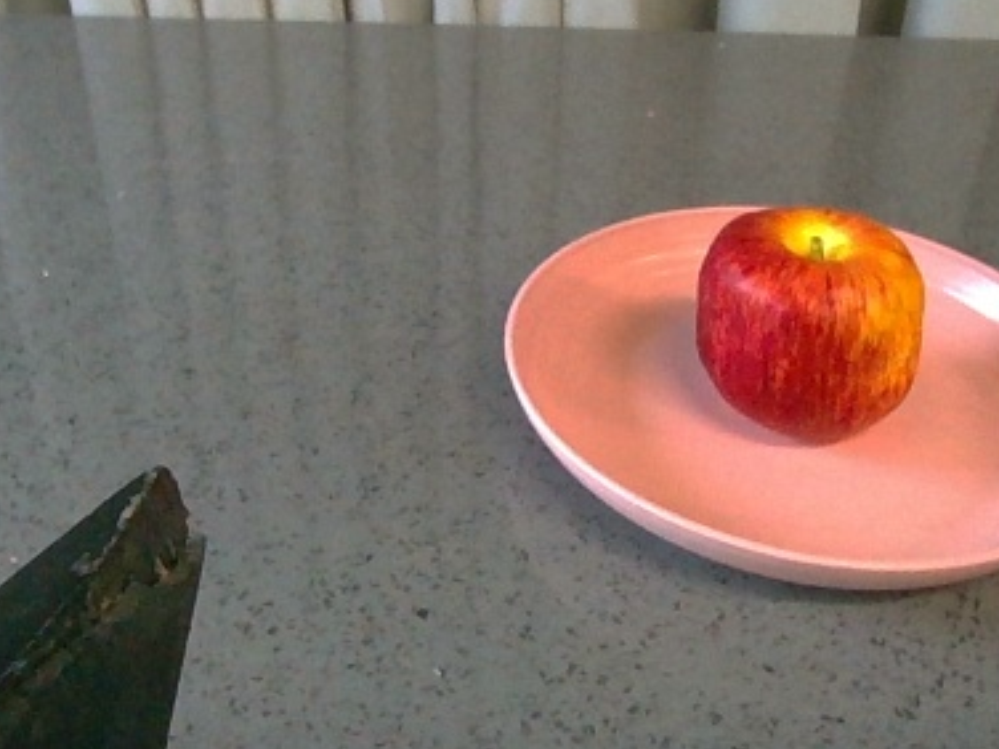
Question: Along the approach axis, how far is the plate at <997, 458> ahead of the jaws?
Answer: Approx. 17 centimeters.

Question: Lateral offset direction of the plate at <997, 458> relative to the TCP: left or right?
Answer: That's right.

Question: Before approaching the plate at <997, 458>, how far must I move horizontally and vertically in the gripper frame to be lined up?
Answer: It's 14 centimeters right and 15 centimeters down in the gripper's frame.

